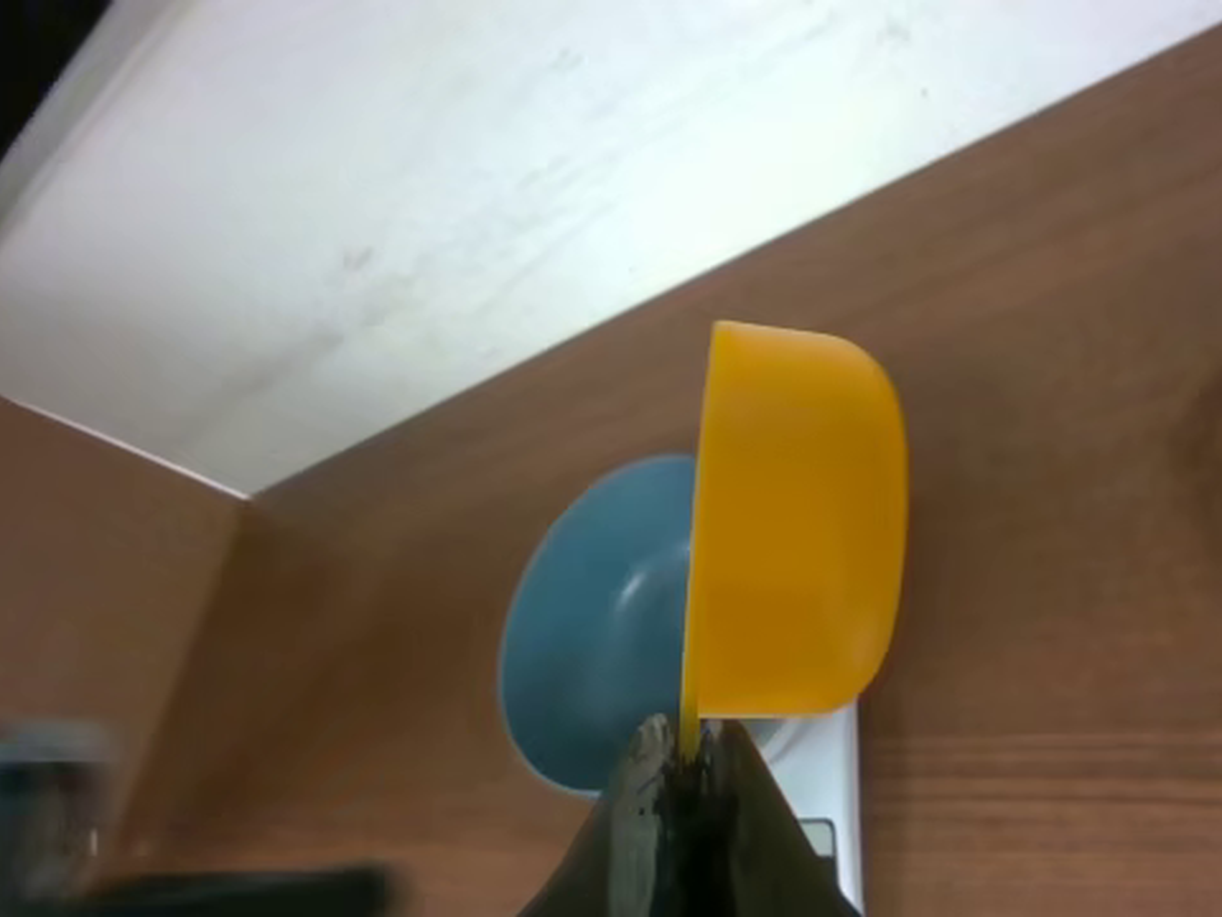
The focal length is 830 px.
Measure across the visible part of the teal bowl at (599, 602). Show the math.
Physical span ≈ 15.9 cm
Edges: (582, 793), (603, 481)
Span in the image = √((603 - 582)² + (793 - 481)²) = 313 px
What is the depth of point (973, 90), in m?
0.520
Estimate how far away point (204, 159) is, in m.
0.616
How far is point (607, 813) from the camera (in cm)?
6.8
